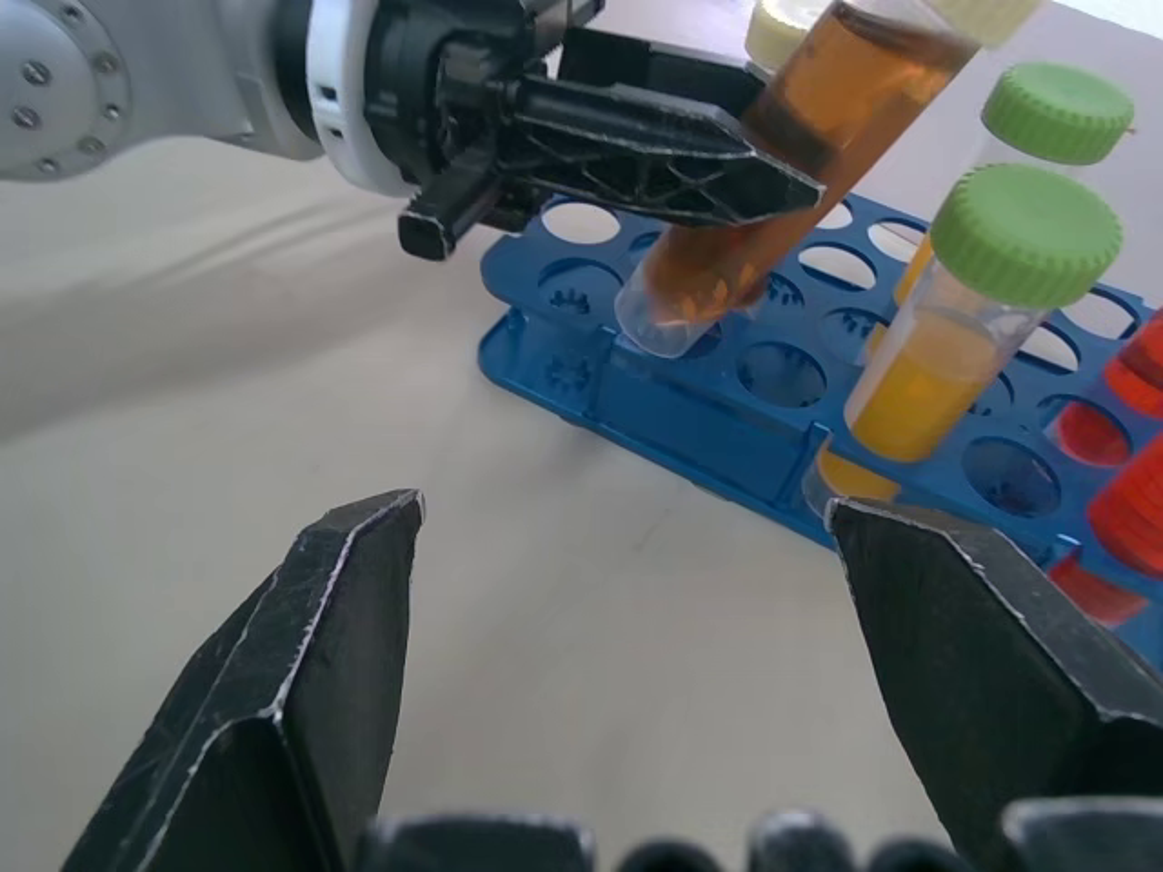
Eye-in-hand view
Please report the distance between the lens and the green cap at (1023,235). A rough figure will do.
Around 15 cm.
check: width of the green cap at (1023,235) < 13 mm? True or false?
false
